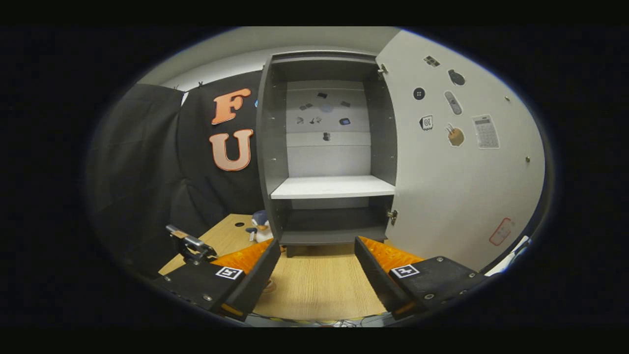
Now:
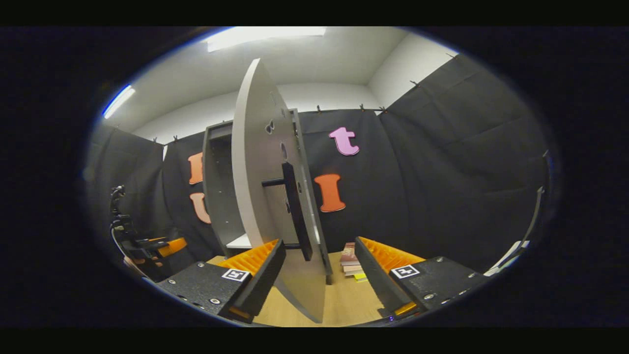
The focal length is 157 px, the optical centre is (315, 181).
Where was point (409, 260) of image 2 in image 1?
on the gripper
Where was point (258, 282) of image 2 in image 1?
on the gripper
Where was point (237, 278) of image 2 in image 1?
on the gripper
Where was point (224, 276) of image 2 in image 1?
on the gripper
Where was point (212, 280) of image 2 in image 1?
on the gripper
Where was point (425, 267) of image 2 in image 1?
on the gripper
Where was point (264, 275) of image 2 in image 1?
on the gripper
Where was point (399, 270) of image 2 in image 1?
on the gripper
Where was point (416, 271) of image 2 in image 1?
on the gripper
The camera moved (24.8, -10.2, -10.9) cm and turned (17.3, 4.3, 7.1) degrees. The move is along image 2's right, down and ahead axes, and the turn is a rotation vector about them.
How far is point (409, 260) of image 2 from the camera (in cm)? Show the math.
Match in image 1: it moves with the camera, so can't triangulate
Estimated depth ≈ 8.3 cm
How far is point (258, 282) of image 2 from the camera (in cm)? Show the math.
Match in image 1: it moves with the camera, so can't triangulate
Estimated depth ≈ 7.1 cm
